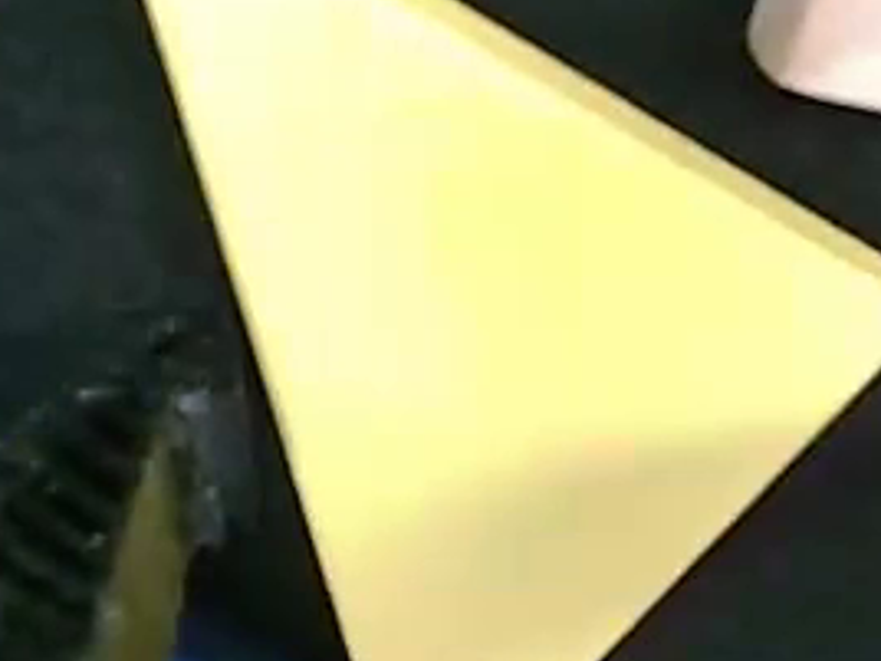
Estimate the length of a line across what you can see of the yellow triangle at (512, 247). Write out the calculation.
Physical size: about 3.8 cm
Edges: (248, 331), (747, 174)
Size in pixels = sqrt((747 - 248)^2 + (331 - 174)^2) = 523 px
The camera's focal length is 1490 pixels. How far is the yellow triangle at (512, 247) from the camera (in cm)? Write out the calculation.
Distance from the camera = focal length * physical size / size in pixels = 1490 * 3.8 / 523 = 10.8 cm
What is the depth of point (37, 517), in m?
0.100
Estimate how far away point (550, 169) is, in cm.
10.5
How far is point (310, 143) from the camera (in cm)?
10.4
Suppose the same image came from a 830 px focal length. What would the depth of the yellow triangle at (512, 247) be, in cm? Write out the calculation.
Distance from the camera = focal length * physical size / size in pixels = 830 * 3.8 / 523 = 6.0 cm
